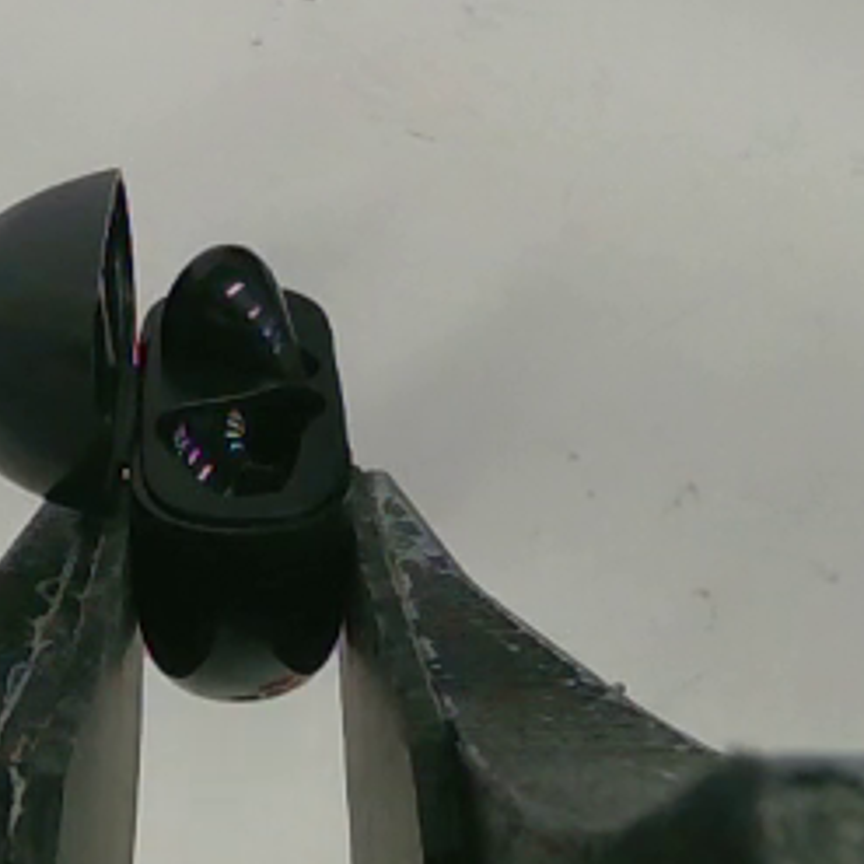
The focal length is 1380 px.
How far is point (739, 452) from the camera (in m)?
0.464
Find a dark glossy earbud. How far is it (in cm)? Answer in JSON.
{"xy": [40, 299], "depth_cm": 12.3}
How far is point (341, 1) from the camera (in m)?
0.669
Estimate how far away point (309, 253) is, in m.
0.531
